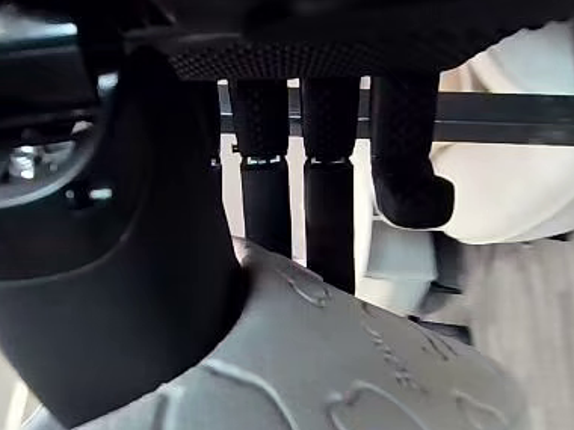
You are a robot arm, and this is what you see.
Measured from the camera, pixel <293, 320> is 0.082 meters away.
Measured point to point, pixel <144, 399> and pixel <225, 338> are 0.014 meters apart.
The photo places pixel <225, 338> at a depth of 0.071 meters.
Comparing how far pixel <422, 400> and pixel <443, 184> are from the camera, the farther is pixel <443, 184>.
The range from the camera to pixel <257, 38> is 0.059 meters.
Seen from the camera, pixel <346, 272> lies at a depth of 0.147 meters.
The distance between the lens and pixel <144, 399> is 0.062 meters.
